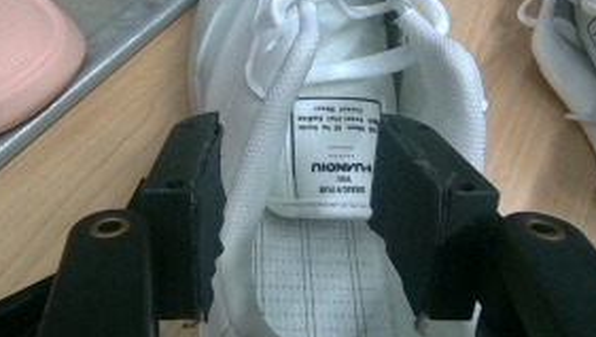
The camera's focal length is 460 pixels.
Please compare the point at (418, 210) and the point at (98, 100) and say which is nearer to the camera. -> The point at (418, 210).
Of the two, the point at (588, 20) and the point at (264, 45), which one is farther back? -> The point at (588, 20).
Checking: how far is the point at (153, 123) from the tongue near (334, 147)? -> 10.0cm.
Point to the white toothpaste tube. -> Can't see any white toothpaste tube.
